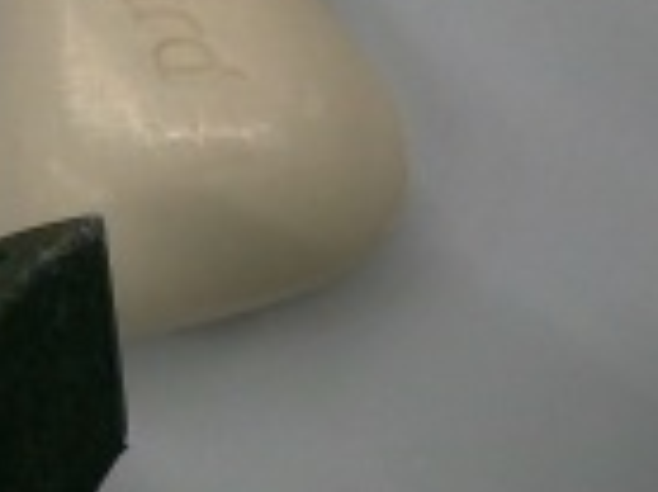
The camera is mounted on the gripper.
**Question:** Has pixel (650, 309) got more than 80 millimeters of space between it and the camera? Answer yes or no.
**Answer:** Yes

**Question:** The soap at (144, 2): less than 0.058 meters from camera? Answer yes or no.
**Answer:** No

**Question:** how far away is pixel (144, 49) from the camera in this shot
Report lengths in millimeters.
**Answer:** Approx. 120 millimeters

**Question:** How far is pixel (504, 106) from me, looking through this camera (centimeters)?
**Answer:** Approx. 15.1 centimeters

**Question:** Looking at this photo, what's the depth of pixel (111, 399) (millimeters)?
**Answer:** Approx. 91 millimeters

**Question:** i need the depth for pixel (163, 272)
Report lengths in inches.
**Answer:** Approx. 4.8 inches

